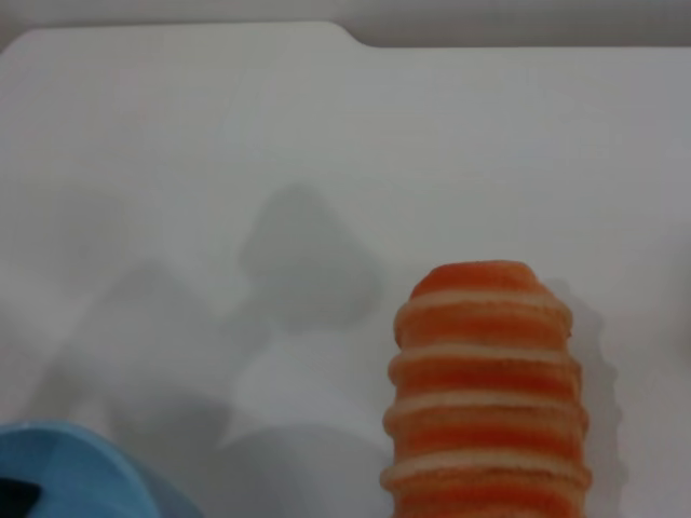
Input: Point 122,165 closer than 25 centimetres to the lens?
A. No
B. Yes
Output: A. No
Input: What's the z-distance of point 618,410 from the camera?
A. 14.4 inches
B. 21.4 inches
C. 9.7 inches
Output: C. 9.7 inches
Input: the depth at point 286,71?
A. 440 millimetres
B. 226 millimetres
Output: A. 440 millimetres
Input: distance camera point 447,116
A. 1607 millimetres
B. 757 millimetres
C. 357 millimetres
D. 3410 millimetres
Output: C. 357 millimetres
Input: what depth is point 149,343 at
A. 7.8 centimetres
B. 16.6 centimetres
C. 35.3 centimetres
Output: C. 35.3 centimetres
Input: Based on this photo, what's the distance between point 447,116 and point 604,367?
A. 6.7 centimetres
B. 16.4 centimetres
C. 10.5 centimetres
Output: B. 16.4 centimetres
